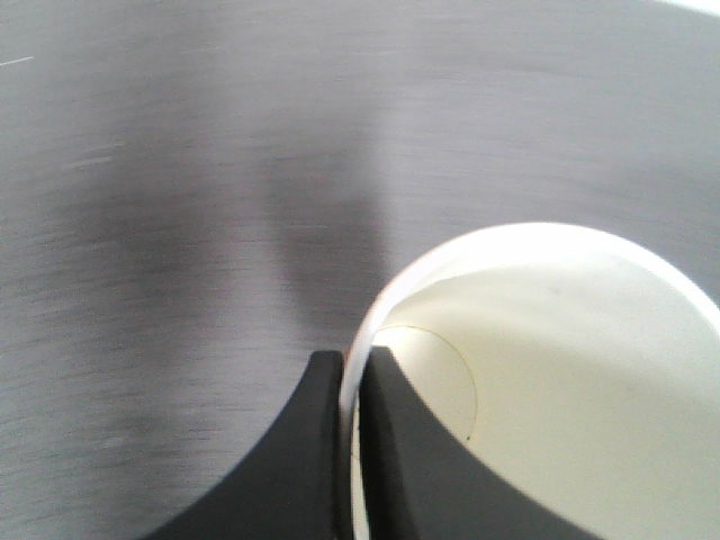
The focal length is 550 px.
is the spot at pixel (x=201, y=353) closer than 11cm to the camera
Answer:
No.
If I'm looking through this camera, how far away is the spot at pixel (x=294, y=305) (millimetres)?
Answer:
It's about 292mm away.
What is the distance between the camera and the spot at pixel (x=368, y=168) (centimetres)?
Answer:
About 33.1cm.
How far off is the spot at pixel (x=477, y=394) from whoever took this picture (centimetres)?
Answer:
Close to 17.3cm.
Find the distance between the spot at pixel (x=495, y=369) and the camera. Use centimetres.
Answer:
It's about 16.0cm away.
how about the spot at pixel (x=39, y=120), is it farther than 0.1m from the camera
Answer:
Yes.
